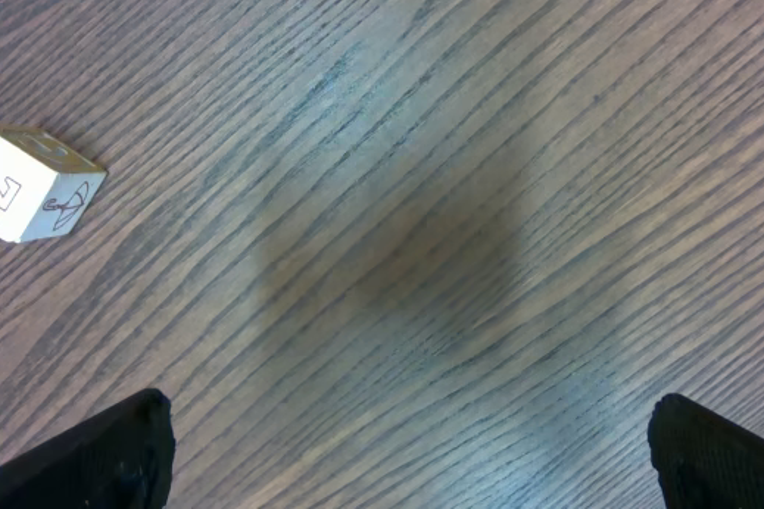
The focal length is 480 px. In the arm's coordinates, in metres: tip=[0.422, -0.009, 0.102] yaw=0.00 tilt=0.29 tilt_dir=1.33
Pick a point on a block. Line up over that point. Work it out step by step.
Block: pixel (30, 183)
Spot straight below the gripper: (404, 288)
Gap right in the image ~ -0.128 m
Gap up in the image ~ 0.045 m
Image right, in the arm's axes = (cos(yaw), sin(yaw)) = (cos(0.00), sin(0.00)) = (1.000, 0.000)
Image up, in the arm's axes = (-sin(yaw), cos(yaw)) = (0.000, 1.000)
Move = gap right * image right + gap up * image up = -0.128 * (1.000, 0.000) + 0.045 * (0.000, 1.000) = (-0.128, 0.045) m
New position = tip + move = (0.422, -0.009) + (-0.128, 0.045) = (0.294, 0.036) m
Length of the move = sqrt((-0.128)**2 + 0.045**2) = 0.136 m
Lined up before moving (within 0.02 m)? 0.136 >= 0.02, so no
